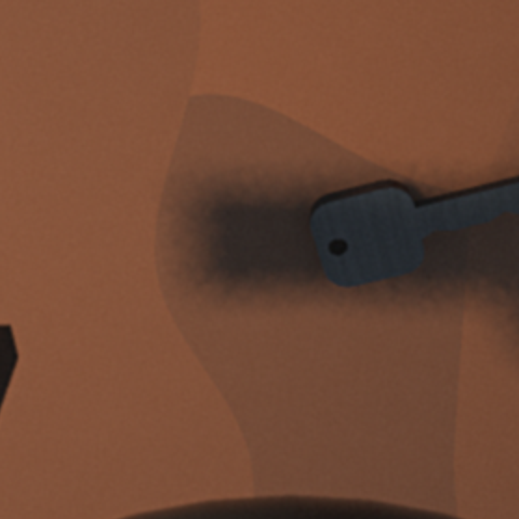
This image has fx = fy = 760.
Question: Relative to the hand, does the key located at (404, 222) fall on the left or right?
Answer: Right.

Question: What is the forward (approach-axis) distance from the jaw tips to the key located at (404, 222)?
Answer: About 0.046 m.

